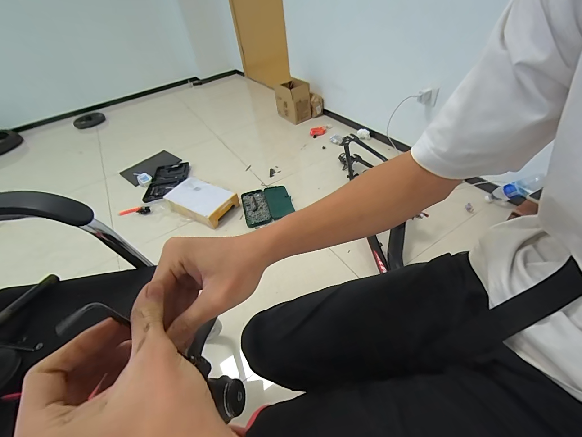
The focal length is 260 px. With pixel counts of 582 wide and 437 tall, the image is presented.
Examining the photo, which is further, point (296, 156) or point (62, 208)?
point (296, 156)

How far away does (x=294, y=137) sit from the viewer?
6.148ft

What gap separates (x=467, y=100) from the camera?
24.6 cm

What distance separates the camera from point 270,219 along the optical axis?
1.24m

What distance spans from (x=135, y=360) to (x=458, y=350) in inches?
13.44

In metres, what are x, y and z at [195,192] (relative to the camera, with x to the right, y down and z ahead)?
(-0.489, -0.132, 1.321)

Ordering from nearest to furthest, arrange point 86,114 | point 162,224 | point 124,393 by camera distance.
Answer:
point 124,393 < point 162,224 < point 86,114

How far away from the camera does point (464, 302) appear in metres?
0.33

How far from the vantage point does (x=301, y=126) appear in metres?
1.96

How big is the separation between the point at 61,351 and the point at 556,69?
390mm

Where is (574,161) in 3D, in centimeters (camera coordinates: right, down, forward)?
(21.8, -4.4, 20.0)

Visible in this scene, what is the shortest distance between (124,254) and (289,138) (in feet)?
4.99

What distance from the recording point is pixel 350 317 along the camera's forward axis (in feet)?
1.24

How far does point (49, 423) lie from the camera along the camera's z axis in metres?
0.13

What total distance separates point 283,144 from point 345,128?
0.44 meters

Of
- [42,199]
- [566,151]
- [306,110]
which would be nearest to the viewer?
[566,151]

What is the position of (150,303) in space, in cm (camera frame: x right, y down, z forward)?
(-10.1, 6.1, 18.6)

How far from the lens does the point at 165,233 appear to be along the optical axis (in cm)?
134.0

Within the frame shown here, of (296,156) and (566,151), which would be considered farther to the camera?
(296,156)

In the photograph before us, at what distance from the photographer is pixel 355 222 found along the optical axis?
11.27 inches

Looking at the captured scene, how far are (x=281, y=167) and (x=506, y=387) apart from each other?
55.37 inches

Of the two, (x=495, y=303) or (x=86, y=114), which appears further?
(x=86, y=114)

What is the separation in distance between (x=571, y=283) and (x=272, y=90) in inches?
95.16
